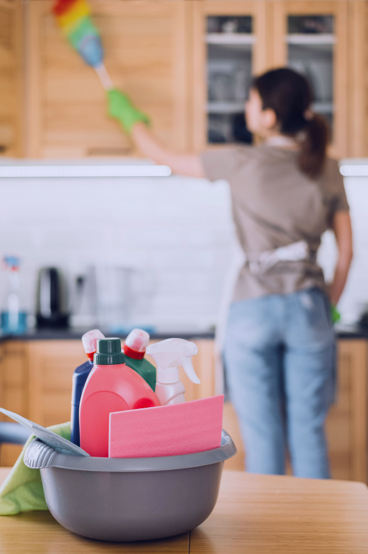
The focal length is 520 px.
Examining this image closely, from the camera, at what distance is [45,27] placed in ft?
7.24

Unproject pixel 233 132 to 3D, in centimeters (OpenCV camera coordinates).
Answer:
(21, -63, 225)

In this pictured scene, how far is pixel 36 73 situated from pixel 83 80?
0.66 ft

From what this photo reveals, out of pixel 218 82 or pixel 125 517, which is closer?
pixel 125 517

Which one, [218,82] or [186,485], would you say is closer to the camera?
[186,485]

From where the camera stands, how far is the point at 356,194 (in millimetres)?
2457

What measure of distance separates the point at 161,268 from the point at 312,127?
112cm

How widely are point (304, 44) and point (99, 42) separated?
881mm

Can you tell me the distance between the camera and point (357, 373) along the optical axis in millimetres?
1988

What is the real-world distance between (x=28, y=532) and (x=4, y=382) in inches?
60.3

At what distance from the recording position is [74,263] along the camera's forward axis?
248cm

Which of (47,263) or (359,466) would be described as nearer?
(359,466)

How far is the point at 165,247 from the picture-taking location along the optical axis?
8.13 feet

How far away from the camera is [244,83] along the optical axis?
2254 mm

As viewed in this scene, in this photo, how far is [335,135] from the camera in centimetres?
224

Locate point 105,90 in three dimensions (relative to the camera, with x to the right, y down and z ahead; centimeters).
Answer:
(-33, -80, 222)

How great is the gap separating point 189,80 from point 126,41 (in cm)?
32

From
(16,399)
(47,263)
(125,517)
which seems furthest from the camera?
(47,263)

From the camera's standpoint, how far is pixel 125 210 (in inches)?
97.3

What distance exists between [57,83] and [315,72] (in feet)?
3.65

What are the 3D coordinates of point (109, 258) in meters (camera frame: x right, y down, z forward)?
(-0.36, -0.09, 2.48)

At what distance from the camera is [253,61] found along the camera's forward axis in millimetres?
2256

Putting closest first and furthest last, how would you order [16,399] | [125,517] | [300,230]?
[125,517] → [300,230] → [16,399]
